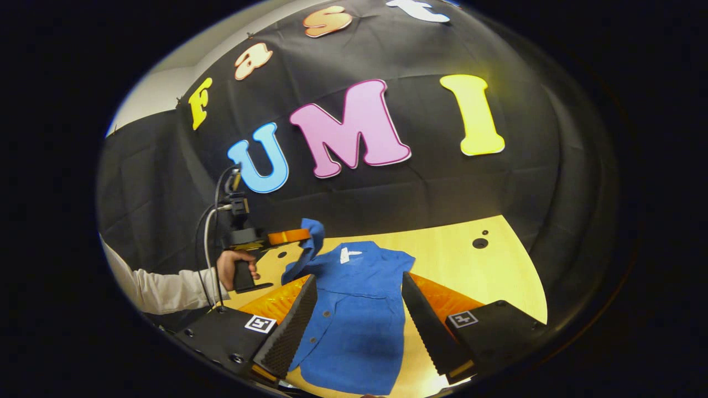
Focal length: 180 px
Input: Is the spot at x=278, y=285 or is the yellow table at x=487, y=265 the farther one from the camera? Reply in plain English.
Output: I think the spot at x=278, y=285.
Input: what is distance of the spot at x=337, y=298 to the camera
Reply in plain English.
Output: Somewhere near 17.7 in.
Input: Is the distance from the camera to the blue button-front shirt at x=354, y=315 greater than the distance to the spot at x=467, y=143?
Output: no
